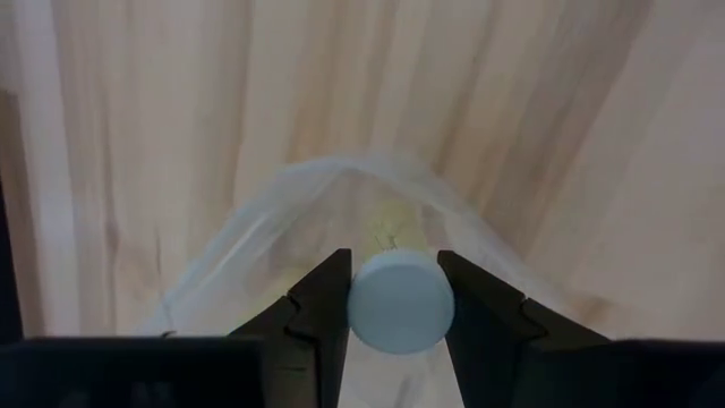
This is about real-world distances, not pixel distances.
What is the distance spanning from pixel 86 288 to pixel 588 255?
265mm

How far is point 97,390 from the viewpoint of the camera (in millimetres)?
36

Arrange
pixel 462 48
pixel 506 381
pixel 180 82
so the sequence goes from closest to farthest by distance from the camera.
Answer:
pixel 506 381, pixel 462 48, pixel 180 82

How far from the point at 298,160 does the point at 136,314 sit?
0.459ft

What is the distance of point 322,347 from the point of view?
0.065 meters

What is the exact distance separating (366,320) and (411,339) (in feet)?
0.040

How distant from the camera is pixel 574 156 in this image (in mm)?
147

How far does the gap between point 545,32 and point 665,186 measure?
0.079 meters

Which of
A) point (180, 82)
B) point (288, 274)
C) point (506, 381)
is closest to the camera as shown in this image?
point (506, 381)

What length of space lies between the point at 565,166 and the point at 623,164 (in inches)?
0.86

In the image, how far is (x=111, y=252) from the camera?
0.649 ft

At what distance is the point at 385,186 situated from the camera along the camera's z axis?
0.163 metres

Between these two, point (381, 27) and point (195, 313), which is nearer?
point (381, 27)

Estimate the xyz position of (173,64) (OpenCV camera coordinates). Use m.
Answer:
(-0.083, -0.063, 0.158)

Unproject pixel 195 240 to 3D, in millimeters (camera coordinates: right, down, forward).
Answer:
(-87, 17, 187)

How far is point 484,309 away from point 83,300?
23.8cm

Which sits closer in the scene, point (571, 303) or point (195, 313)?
point (571, 303)

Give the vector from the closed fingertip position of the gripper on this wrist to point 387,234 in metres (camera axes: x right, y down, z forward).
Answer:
(0.000, -0.007, 0.062)

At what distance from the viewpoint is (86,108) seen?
17.1 centimetres

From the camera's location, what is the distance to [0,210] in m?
0.199

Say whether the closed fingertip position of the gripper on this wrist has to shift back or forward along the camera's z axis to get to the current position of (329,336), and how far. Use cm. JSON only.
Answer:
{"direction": "back", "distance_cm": 3.9}

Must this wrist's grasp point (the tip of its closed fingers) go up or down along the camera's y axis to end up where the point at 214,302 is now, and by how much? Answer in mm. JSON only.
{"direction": "down", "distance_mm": 32}

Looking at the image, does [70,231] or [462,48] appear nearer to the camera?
[462,48]

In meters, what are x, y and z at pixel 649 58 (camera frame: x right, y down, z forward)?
(0.103, -0.054, 0.132)

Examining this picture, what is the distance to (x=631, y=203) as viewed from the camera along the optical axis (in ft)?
0.492

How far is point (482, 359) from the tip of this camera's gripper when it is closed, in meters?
0.040

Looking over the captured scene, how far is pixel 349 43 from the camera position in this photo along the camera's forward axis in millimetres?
145
